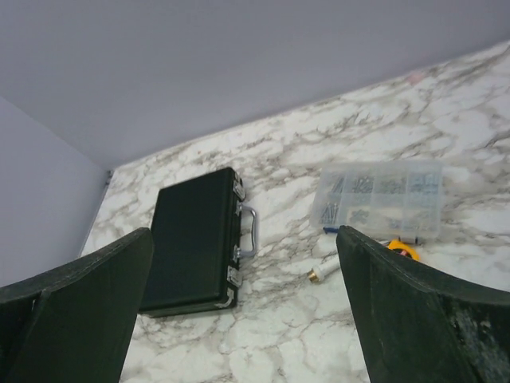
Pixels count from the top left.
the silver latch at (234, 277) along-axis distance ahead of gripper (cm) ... 17.2
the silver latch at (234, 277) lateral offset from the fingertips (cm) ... 3.4 to the left
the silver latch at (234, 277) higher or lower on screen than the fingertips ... lower
